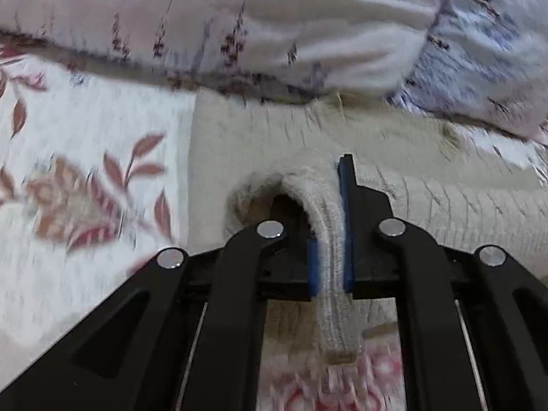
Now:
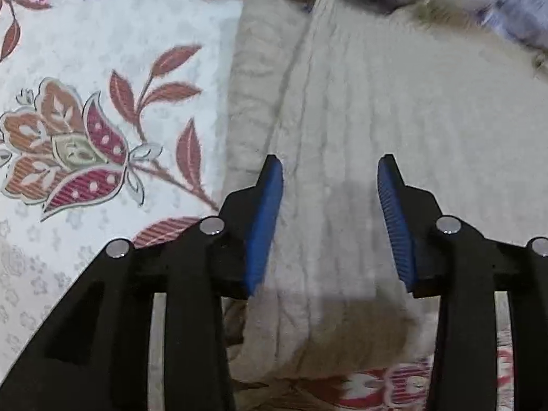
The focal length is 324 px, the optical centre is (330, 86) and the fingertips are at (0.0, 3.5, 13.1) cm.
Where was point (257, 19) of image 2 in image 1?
[206, 118]
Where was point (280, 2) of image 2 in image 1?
[222, 102]
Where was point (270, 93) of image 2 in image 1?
[214, 175]
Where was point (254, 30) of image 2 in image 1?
[203, 129]
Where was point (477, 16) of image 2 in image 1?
[387, 99]
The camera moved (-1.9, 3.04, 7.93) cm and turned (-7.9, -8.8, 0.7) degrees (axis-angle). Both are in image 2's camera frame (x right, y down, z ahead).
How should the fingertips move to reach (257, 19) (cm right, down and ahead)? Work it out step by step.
In image 1: (206, 118)
Lens distortion: too large to triangulate
Depth by eye: about 17.4 cm
Right of the camera = (x - centre x) * depth / focal length = (257 - 330) * 17.4 / 324 = -3.9 cm
Down from the camera = (y - centre y) * depth / focal length = (19 - 86) * 17.4 / 324 = -3.6 cm
From the fingertips = (right, down, depth) - fingertips = (-3.9, -3.6, 17.4) - (0.0, 3.5, 13.1) = (-3.9, -7.1, 4.3) cm
If I closed now, would that point be between the fingertips? no
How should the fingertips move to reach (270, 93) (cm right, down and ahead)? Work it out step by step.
In image 1: (214, 175)
Lens distortion: too large to triangulate
Depth by eye: about 15.2 cm
Right of the camera = (x - centre x) * depth / focal length = (270 - 330) * 15.2 / 324 = -2.8 cm
Down from the camera = (y - centre y) * depth / focal length = (93 - 86) * 15.2 / 324 = 0.3 cm
From the fingertips = (right, down, depth) - fingertips = (-2.8, 0.3, 15.2) - (0.0, 3.5, 13.1) = (-2.8, -3.2, 2.1) cm
If I closed now, would that point be between the fingertips? no
